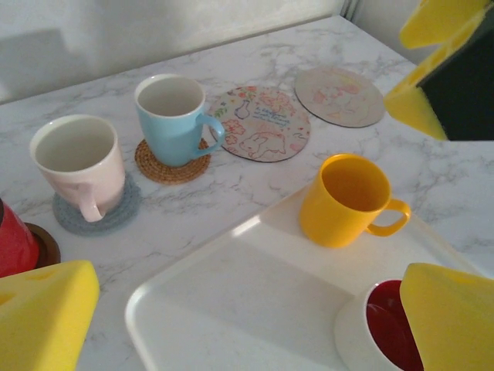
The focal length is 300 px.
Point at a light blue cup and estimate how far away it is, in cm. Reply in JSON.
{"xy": [168, 100], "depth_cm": 39.8}
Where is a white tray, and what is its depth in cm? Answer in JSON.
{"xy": [252, 301], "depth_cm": 33.6}
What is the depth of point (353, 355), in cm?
28.6
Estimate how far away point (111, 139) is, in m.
0.32
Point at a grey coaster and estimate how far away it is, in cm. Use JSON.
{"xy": [69, 216], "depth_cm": 36.5}
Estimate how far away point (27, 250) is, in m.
0.30
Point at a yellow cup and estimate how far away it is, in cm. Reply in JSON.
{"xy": [349, 192], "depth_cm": 39.0}
